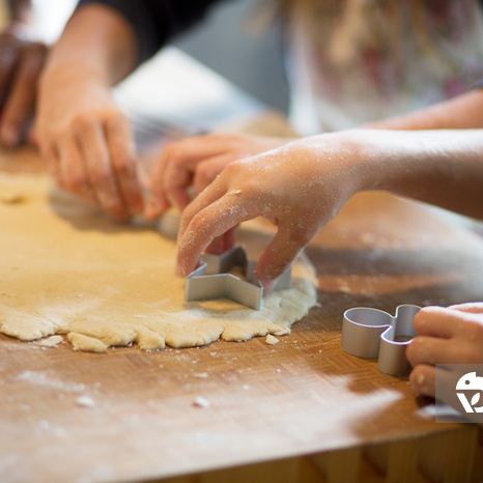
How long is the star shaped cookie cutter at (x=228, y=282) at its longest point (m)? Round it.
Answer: About 0.07m, I think.
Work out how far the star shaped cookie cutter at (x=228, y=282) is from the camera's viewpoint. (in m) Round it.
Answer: About 0.58m from the camera.
